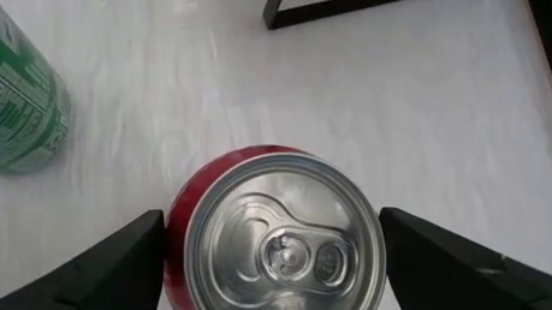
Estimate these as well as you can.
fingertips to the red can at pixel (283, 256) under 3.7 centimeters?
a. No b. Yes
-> b.
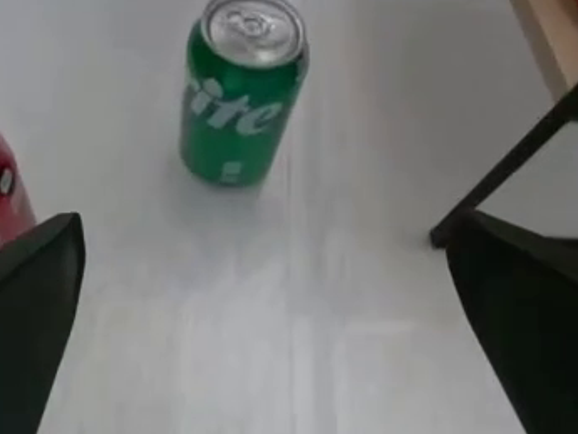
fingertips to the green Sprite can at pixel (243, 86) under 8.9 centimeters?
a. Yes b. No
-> b.
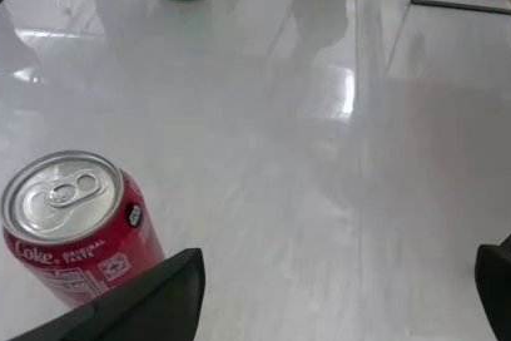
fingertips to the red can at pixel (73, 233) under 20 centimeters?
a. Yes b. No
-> a.
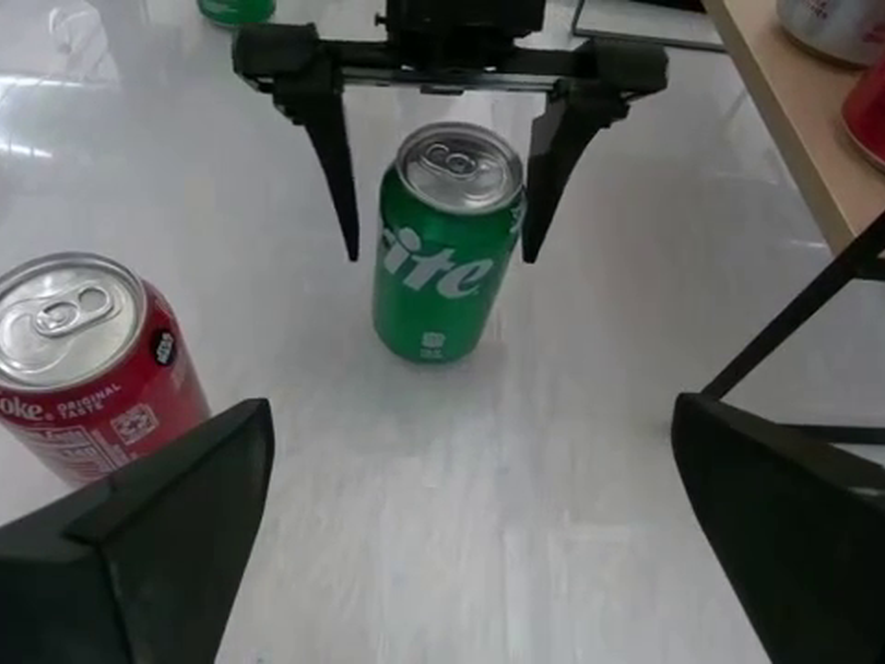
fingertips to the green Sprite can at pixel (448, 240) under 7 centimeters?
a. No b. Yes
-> a.
